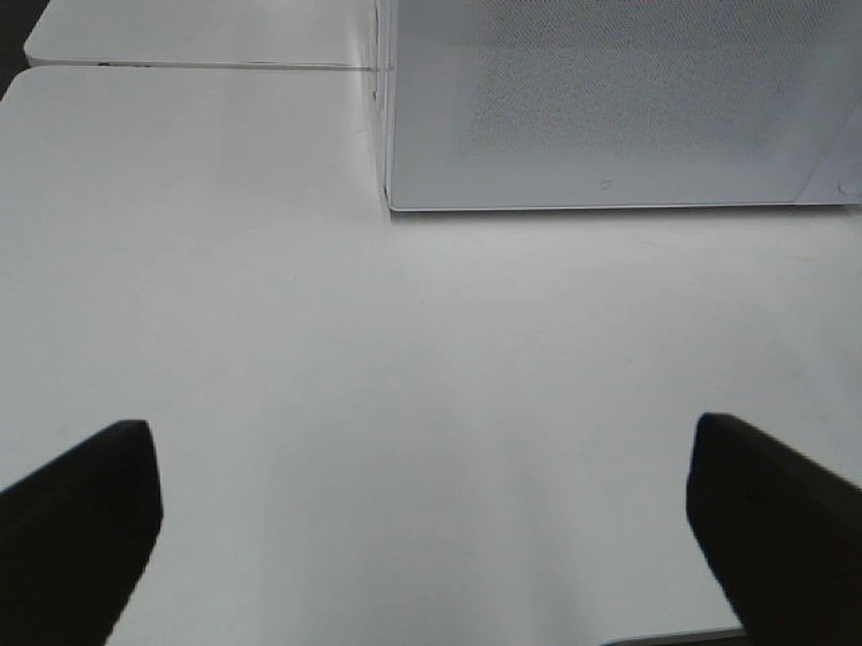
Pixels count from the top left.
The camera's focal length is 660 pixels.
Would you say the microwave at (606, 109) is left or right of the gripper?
Confirmed: right.
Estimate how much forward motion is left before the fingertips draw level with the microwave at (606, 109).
About 0.382 meters.
